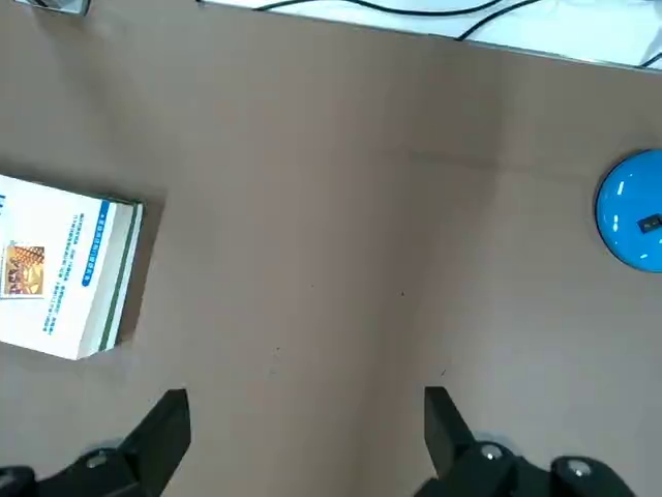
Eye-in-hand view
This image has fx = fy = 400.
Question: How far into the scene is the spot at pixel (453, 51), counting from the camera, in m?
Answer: 0.461

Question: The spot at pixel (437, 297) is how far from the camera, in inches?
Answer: 17.9

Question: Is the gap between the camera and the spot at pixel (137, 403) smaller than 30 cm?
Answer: no

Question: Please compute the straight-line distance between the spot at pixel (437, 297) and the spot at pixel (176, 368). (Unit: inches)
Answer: 12.1

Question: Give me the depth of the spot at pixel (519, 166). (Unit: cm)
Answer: 45.7

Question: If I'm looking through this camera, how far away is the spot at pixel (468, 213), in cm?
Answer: 45.6

